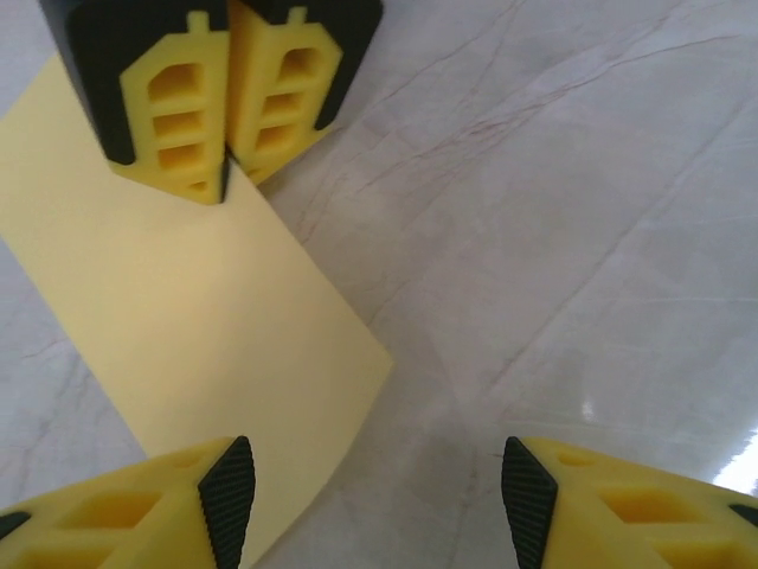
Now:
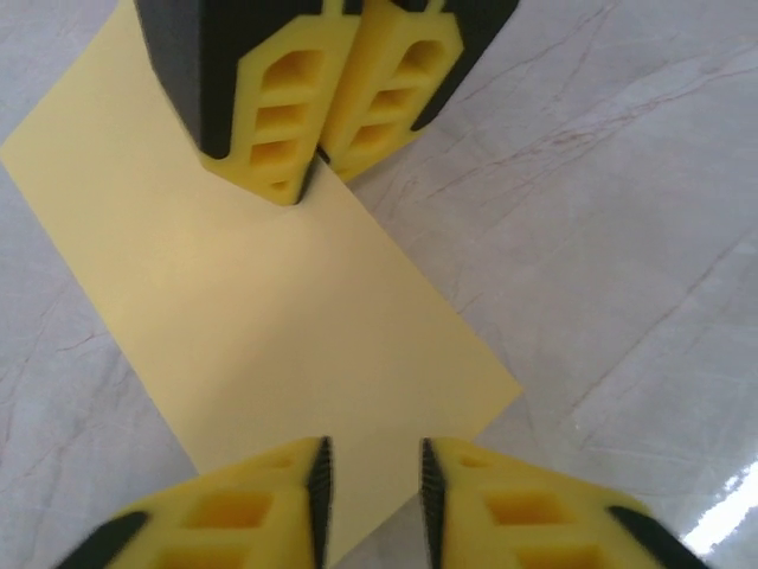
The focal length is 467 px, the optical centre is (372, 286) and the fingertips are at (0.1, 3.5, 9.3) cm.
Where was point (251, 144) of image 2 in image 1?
[156, 149]
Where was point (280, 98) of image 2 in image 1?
[172, 107]
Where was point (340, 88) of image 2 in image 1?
[236, 95]
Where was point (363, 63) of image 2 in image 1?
[247, 72]
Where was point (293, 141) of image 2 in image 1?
[199, 145]
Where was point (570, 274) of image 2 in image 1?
[487, 257]
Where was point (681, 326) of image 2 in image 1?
[589, 301]
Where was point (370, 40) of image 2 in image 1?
[247, 51]
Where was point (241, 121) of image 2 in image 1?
[138, 130]
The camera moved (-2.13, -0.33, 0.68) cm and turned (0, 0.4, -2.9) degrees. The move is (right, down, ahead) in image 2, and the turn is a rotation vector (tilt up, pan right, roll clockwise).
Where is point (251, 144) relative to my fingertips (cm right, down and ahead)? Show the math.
Same point in image 1: (156, 149)
Lens distortion: small
Corrected for the turn = (156, 149) rotated by (0, -0.4, 2.9) degrees = (159, 138)
Parallax in x = 159 - 251 = -92 px
Pixels from centre = 159 - 372 = -213 px
Depth = (focal length * move right - pixels from centre * move ahead) / parallax = (467 * (-2.13) - (-213) * 0.68) / (-92) = (-994.71 - (-144.84)) / (-92) = -849.87 / (-92) = 9.2 cm
Right of the camera = (x - centre x) * depth / focal length = (251 - 372) * 9.2 / 467 = -2.4 cm
Down from the camera = (y - centre y) * depth / focal length = (144 - 286) * 9.2 / 467 = -2.8 cm
Offset = (right, down, depth) - fingertips = (-2.4, -2.8, 9.2) - (0.1, 3.5, 9.3) = (-2.5, -6.3, -0.1) cm
Is that point where the fingertips would close? no
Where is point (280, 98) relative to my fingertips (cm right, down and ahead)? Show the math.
Same point in image 1: (172, 107)
Lens distortion: small
Corrected for the turn = (172, 107) rotated by (0, -0.4, 2.9) degrees = (177, 96)
Parallax in x = 177 - 280 = -103 px
Pixels from centre = 177 - 372 = -195 px
Depth = (focal length * move right - pixels from centre * move ahead) / parallax = (467 * (-2.13) - (-195) * 0.68) / (-103) = (-994.71 - (-132.6)) / (-103) = -862.11 / (-103) = 8.4 cm
Right of the camera = (x - centre x) * depth / focal length = (280 - 372) * 8.4 / 467 = -1.7 cm
Down from the camera = (y - centre y) * depth / focal length = (98 - 286) * 8.4 / 467 = -3.4 cm
Offset = (right, down, depth) - fingertips = (-1.7, -3.4, 8.4) - (0.1, 3.5, 9.3) = (-1.8, -6.9, -0.9) cm
Is that point where the fingertips would close? no
